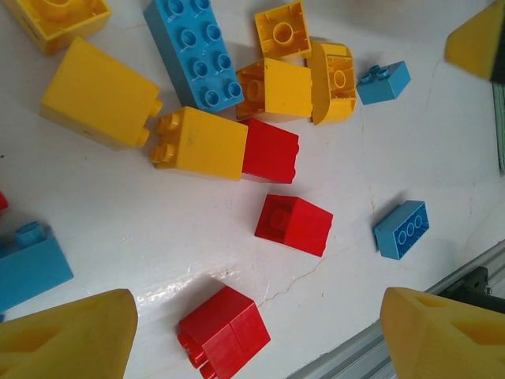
If the yellow brick at (97, 98) stays put and the blue brick at (185, 29) is nudged so they touch, which way is the blue brick at (185, 29) nudged, right or left, as the camera sees it?
[A] left [B] right
Answer: A
In a y-up frame laid over the photo, is the y component of the offset vector from the yellow brick at (97, 98) toward the blue brick at (185, 29) negative or positive?
[A] positive [B] negative
Answer: A
Which side of the big red block at (292, 221), left or right from the camera's view, can a gripper come in from sideways with no risk of bumping the blue brick at (185, 29)?
[A] left [B] right
Answer: B
Suppose the big red block at (292, 221) is to be moved into the yellow brick at (97, 98)'s column of the photo. Is the needed shift toward the right?
[A] yes [B] no
Answer: B
Which fits the blank to make this false, closer to or farther from: 'the yellow brick at (97, 98) is ___ the camera than the big red block at (292, 221)'?
[A] closer to [B] farther from
Answer: B
